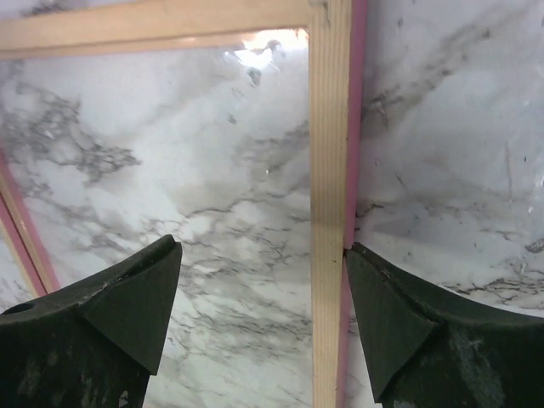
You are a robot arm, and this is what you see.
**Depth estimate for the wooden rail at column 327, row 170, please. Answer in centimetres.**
13.8 centimetres.

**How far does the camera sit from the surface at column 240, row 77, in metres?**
0.157 metres.

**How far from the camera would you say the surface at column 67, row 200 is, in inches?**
10.8 inches.

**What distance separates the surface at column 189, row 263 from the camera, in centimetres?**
23.6 centimetres.

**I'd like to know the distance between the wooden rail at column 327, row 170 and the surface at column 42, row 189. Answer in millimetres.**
270 millimetres.

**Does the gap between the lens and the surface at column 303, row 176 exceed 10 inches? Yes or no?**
No.

